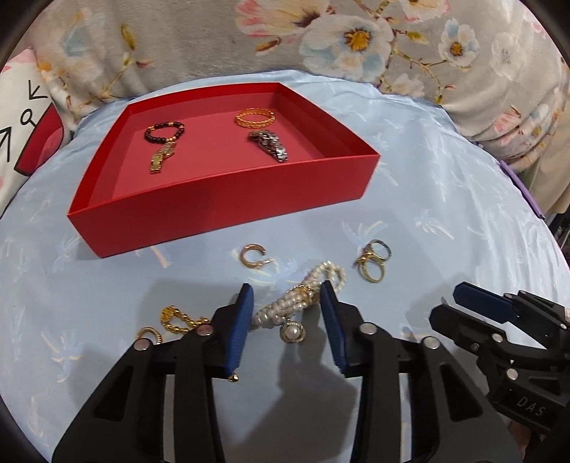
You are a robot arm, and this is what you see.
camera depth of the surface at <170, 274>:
12.8 centimetres.
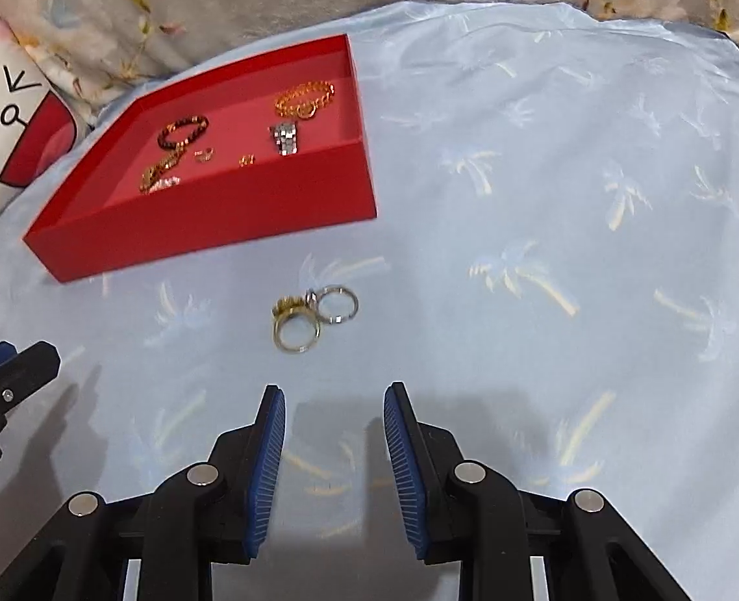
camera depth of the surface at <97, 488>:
13.4 centimetres.
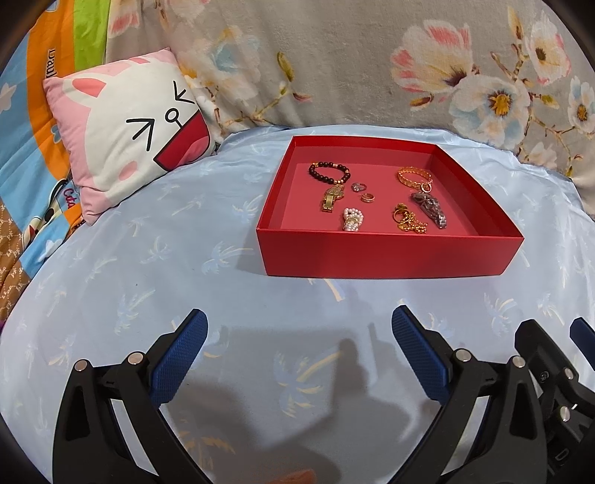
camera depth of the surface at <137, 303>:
16.5 centimetres.
